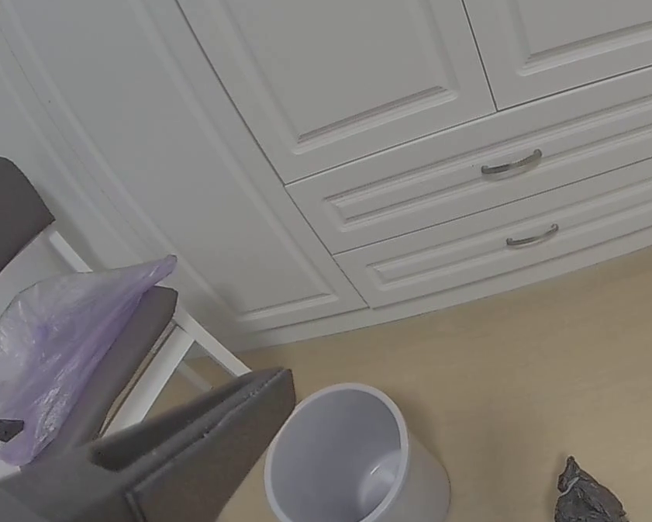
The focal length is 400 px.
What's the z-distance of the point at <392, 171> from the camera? 673 millimeters.
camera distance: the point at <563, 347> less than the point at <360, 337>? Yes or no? Yes.
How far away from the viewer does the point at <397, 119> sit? 601 millimeters.
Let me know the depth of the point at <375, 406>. 627 millimeters.
